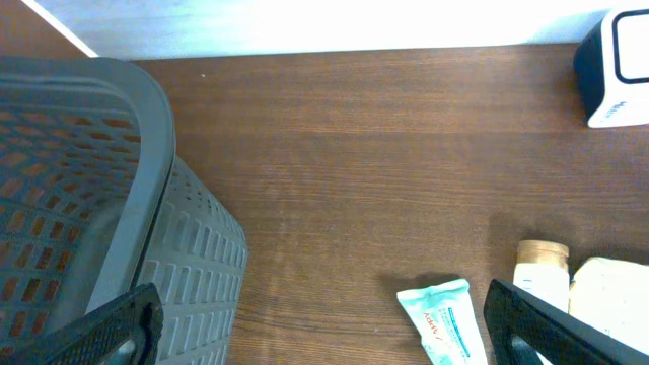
From the viewpoint of this photo, the point at 104,268 is 16.5 cm away.
From the viewpoint of this photo, the point at 380,231 is 43.0 cm away.
From the viewpoint of this photo, the point at 46,286 is 39.8 cm away.
From the viewpoint of this photo, the point at 300,161 is 48.1 cm away.
From the viewpoint of this photo, the point at 326,325 is 40.0 cm away.
From the viewpoint of this photo, the point at 107,311 is 7.3 cm away.
